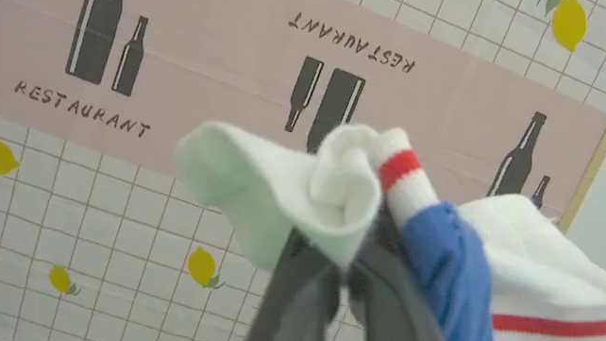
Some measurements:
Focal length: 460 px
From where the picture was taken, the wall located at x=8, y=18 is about 59.8 cm away.
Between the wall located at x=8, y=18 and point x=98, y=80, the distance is 13.4 cm.
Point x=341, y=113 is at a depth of 62.5 cm.
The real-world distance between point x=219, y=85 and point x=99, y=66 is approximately 16.0 cm.
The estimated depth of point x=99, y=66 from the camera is 61.9 cm.
